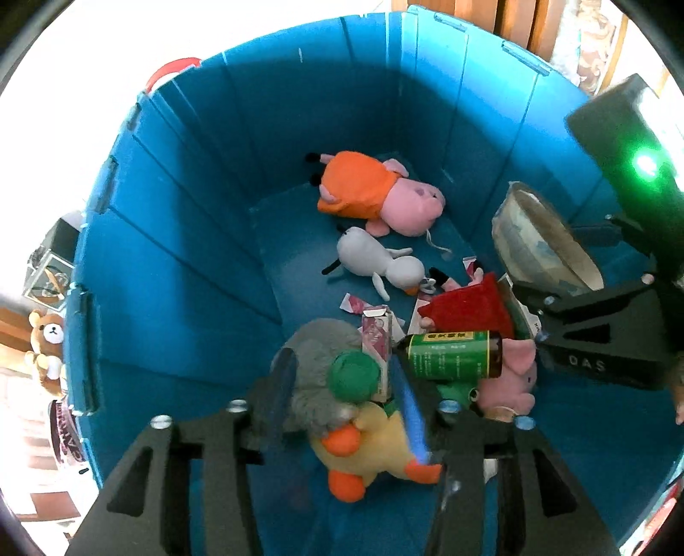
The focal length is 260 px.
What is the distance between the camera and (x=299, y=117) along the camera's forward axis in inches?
13.61

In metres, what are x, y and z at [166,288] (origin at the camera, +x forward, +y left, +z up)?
(0.167, 0.131, -0.001)

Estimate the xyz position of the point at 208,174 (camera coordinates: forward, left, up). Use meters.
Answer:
(0.317, 0.189, 0.162)

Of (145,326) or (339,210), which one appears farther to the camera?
(339,210)

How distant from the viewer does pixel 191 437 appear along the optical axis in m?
0.063

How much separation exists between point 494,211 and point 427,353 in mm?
210

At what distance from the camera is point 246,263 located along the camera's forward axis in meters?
0.350

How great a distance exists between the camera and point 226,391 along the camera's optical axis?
0.616 ft

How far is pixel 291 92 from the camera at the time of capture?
11.85 inches

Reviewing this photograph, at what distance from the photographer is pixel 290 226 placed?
1.459ft

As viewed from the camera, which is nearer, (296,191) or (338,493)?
(338,493)

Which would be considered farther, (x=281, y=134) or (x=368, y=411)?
(x=281, y=134)

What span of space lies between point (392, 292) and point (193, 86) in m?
0.412

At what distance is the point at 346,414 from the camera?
21.8 cm

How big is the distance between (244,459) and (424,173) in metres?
0.460

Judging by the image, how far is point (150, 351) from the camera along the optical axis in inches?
5.04

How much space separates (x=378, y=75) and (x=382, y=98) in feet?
0.148
